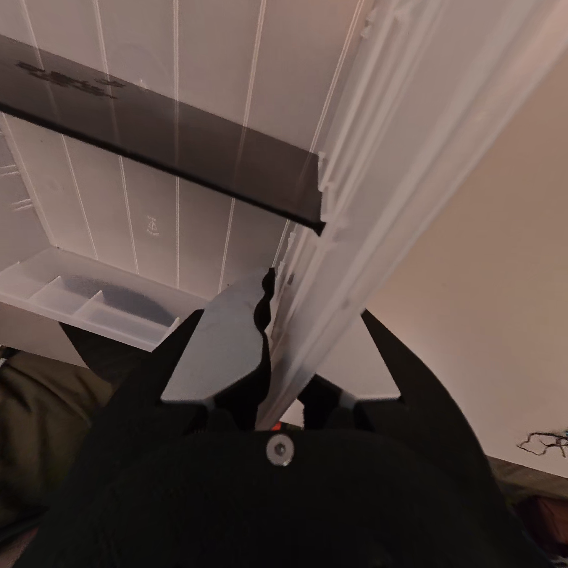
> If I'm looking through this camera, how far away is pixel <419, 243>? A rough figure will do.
Approximately 0.14 meters
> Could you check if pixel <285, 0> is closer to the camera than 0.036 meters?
Nope
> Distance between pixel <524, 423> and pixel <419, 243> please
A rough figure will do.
Approximately 0.25 meters
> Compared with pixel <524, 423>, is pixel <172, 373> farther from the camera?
Nope
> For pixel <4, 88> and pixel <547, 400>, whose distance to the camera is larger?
Pixel <547, 400>
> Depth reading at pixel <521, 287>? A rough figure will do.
Approximately 0.14 meters
